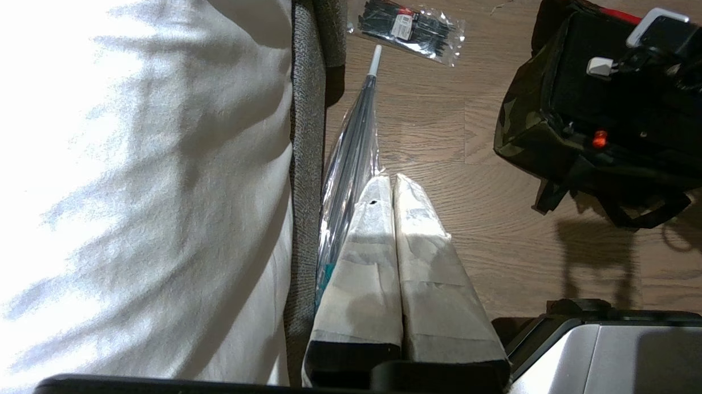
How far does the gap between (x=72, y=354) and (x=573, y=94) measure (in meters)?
0.652

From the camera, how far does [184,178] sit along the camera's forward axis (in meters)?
0.176

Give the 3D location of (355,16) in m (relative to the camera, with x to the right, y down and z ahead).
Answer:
(0.008, -0.373, 0.767)

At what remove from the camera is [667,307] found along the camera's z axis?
648 millimetres

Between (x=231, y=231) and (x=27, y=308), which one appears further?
(x=231, y=231)

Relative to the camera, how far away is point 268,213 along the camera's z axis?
274 millimetres

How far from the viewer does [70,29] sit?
0.452 feet

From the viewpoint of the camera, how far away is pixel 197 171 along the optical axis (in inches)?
7.45

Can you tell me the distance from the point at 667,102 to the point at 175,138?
2.233 feet

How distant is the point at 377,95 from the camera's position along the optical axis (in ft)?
2.440

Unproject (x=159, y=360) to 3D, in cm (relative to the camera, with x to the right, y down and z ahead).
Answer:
(-8.2, 7.0, 15.6)

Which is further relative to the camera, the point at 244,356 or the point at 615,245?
the point at 615,245

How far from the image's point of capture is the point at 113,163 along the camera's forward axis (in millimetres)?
142

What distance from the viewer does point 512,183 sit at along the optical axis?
0.702 metres

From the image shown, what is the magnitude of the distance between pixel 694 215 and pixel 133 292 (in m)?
0.901

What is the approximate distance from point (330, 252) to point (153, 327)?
1.519 feet

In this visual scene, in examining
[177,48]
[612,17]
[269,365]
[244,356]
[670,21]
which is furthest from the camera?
[612,17]

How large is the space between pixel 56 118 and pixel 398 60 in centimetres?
70.0

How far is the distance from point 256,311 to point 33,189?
0.158 metres

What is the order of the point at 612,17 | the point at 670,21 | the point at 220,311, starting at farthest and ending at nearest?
the point at 612,17
the point at 670,21
the point at 220,311

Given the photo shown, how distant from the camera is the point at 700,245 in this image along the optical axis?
66.6 cm

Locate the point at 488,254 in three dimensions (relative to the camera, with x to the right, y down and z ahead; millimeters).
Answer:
(255, 107, 681)
